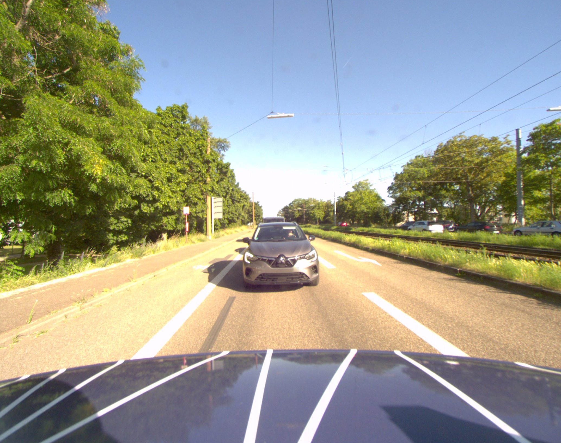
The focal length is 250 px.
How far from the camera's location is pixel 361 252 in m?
13.0

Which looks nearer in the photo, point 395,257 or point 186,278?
point 186,278

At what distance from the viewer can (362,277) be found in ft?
24.4

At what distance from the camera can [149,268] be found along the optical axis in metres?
9.47

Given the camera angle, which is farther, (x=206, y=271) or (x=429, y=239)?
(x=429, y=239)

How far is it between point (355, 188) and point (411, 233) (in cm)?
4847

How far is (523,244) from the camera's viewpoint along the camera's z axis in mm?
13466

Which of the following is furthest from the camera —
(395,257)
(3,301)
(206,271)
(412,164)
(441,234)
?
(412,164)

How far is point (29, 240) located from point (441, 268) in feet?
42.0

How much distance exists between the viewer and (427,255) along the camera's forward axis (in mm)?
8337

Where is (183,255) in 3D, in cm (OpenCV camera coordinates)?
(-547, 188, 1363)

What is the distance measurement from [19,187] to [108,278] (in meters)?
3.39

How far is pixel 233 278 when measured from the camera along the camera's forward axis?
7755 mm

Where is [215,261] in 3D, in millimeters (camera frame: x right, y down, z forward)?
(-3085, 1869, 11537)

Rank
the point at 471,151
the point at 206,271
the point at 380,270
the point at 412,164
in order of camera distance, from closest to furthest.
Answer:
the point at 380,270
the point at 206,271
the point at 471,151
the point at 412,164

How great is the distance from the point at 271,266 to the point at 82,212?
779 centimetres

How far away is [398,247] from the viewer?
10703 mm

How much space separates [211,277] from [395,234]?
23.0m

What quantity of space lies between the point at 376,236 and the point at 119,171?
75.2 feet

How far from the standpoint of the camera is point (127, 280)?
747 centimetres

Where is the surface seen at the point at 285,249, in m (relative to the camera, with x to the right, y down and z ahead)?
(0.11, 0.67, 5.88)

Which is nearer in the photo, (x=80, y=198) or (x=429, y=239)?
(x=80, y=198)

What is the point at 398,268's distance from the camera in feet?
28.7
